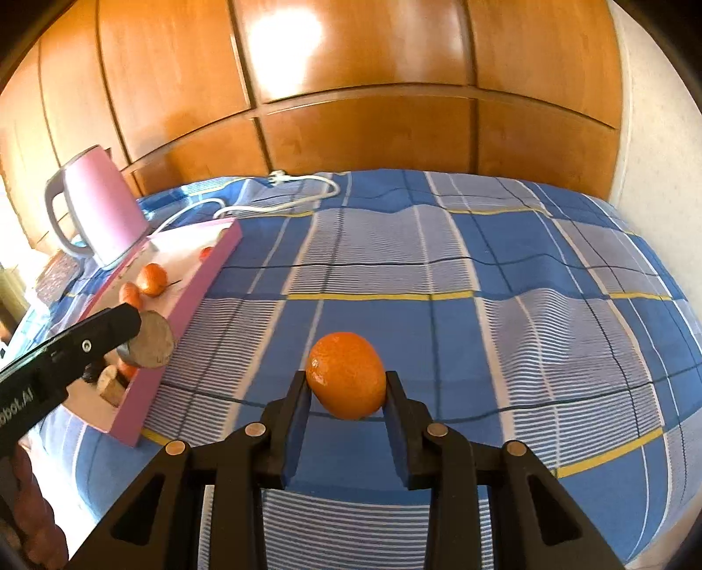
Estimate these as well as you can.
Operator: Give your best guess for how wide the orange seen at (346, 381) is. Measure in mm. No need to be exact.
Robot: ~30 millimetres
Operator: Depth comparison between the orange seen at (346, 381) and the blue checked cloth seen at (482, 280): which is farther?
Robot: the blue checked cloth
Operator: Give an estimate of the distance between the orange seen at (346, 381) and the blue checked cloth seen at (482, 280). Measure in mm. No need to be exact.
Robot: ~180 millimetres
